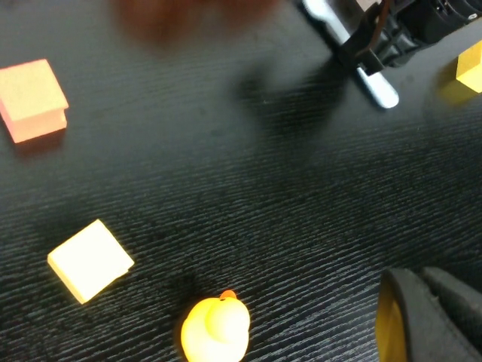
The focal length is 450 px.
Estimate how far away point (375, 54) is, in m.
0.411
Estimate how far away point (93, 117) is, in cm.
35.0
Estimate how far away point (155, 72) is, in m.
0.385
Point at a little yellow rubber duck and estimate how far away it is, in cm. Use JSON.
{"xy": [215, 332], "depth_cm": 29.5}
